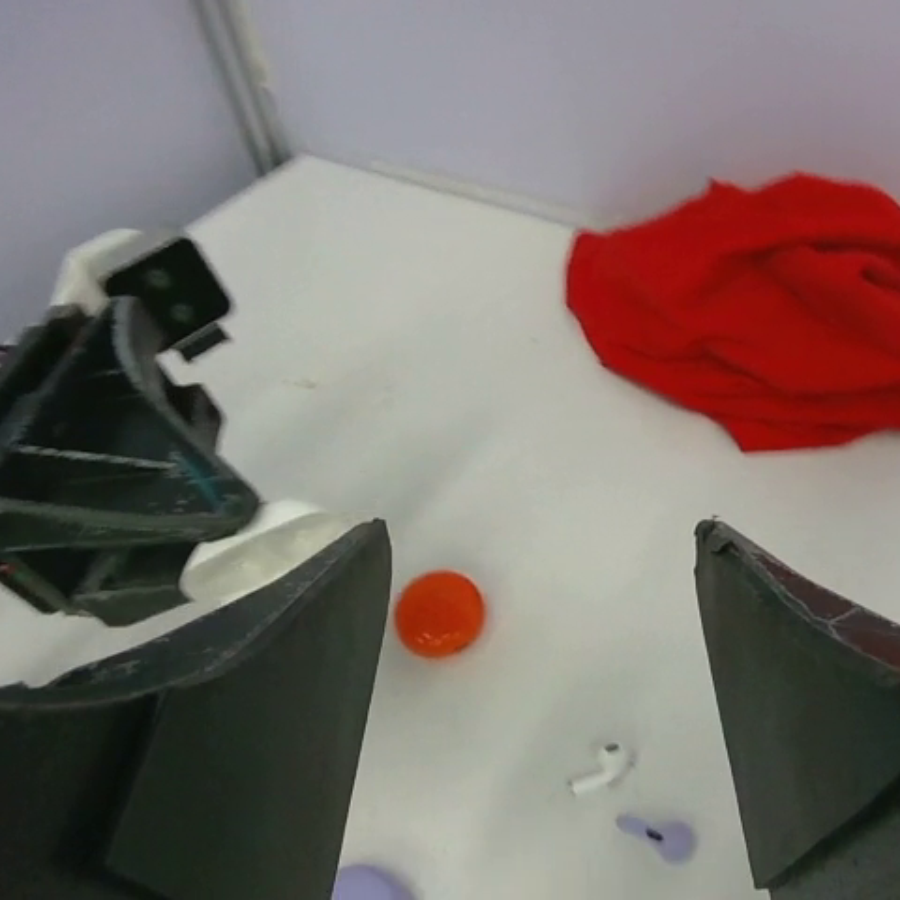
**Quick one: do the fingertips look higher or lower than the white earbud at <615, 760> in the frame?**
The fingertips are higher in the frame.

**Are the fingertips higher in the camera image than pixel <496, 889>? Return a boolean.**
True.

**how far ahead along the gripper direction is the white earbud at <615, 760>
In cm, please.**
Around 2.3 centimetres forward.

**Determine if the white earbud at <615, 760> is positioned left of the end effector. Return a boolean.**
false

